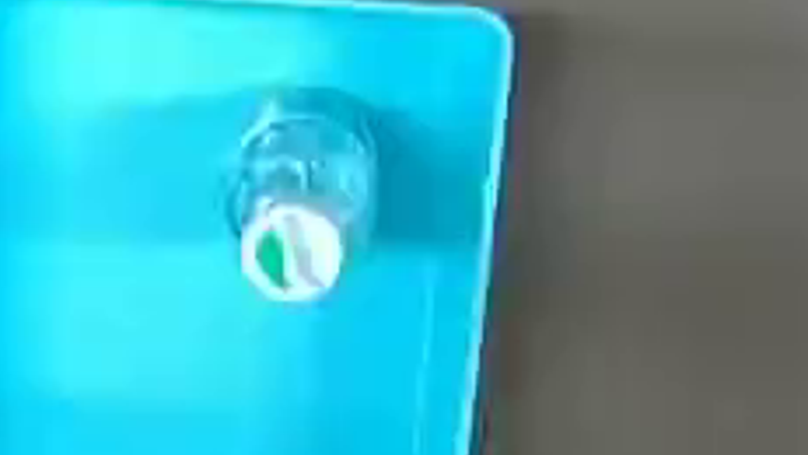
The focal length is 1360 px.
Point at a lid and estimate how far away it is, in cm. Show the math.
Location: (292, 243)
Endpoints: (243, 252), (344, 252)
Apparent size = 344 − 243 = 101 px
Actual size ≈ 3.2 cm
Distance = focal length × actual size / apparent size = 1360 × 3.2 / 101 = 43.1 cm
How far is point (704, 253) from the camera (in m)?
0.605
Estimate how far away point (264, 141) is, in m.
0.555
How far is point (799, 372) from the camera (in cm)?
61.3
